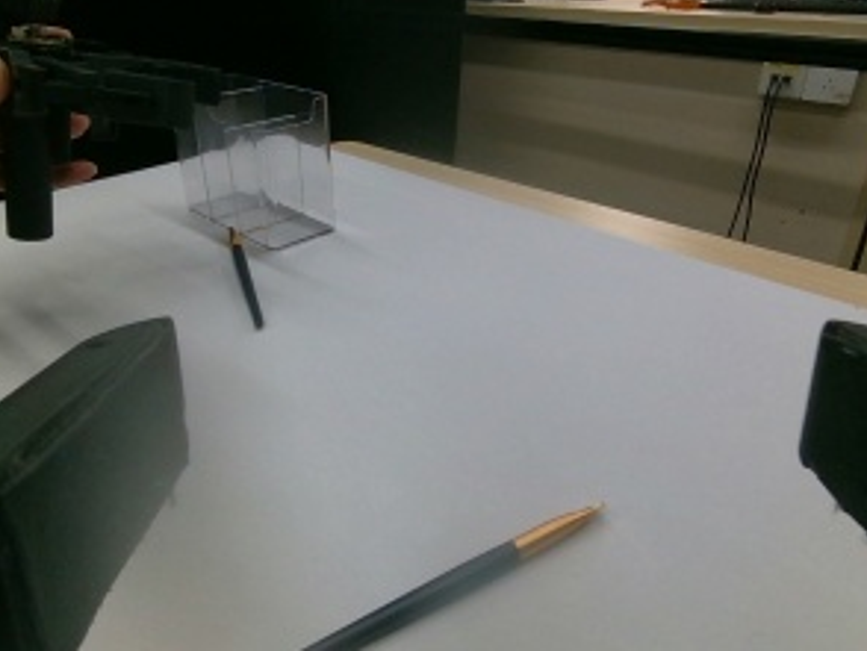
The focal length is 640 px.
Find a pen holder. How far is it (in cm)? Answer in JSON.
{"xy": [252, 151], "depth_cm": 42.4}
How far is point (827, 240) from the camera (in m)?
1.398
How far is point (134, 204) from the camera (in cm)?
54.6
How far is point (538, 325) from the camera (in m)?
0.367
